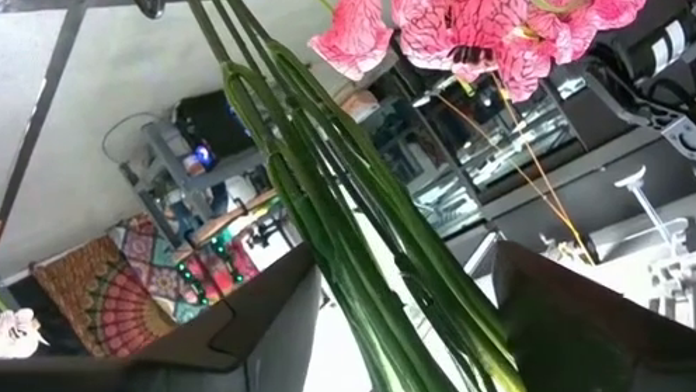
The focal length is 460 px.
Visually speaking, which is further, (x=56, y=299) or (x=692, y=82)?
(x=56, y=299)

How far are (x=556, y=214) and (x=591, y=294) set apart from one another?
4.67 meters

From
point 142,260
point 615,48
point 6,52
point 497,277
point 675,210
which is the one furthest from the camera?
point 142,260

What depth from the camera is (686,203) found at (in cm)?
343.4

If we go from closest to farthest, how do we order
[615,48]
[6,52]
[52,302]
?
1. [615,48]
2. [6,52]
3. [52,302]

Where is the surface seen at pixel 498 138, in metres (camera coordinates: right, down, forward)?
(1.523, -0.582, 4.514)

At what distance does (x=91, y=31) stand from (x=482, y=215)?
3.96 metres

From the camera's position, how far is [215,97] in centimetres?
321.0

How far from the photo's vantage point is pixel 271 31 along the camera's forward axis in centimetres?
288.0

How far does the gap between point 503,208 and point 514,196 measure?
0.17m

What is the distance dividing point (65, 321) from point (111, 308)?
37.1cm

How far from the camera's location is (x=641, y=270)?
3.22 meters

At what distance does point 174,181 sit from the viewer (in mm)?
3243

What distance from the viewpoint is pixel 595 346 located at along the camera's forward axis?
6.5cm

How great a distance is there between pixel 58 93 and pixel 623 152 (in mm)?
3896

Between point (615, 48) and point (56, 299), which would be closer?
point (615, 48)

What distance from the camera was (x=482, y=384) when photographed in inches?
4.00

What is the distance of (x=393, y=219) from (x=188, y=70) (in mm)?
2873

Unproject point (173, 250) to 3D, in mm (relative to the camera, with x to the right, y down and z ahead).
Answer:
(-1296, 405, 3489)

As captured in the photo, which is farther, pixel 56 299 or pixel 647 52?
pixel 56 299

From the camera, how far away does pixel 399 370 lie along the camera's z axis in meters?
0.10

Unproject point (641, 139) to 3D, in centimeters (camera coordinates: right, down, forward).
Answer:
(235.3, -44.9, 349.0)

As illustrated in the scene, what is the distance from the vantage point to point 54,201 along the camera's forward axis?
10.711 feet
